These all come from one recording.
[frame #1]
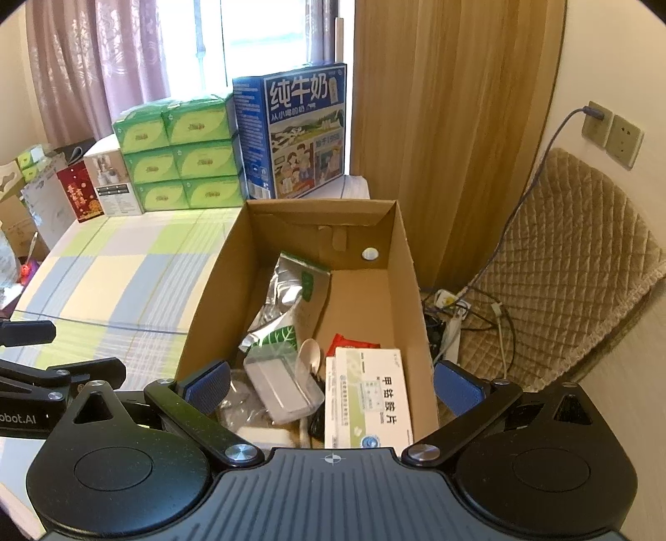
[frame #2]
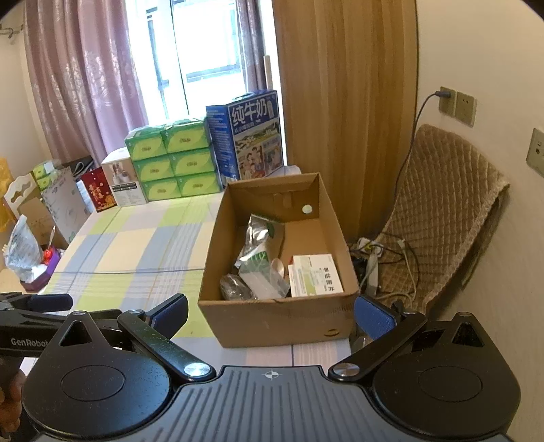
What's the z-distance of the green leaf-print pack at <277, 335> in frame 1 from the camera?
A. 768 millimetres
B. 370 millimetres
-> B. 370 millimetres
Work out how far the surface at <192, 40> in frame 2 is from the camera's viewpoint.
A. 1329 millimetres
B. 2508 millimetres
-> A. 1329 millimetres
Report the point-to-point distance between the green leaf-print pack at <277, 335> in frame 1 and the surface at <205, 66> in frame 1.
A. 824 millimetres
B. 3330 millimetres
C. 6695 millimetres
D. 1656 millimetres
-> D. 1656 millimetres
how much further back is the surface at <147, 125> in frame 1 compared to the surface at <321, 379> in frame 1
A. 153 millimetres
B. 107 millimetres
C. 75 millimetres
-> B. 107 millimetres
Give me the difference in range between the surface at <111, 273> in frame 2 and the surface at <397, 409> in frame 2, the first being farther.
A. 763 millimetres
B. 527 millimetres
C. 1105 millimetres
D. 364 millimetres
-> B. 527 millimetres
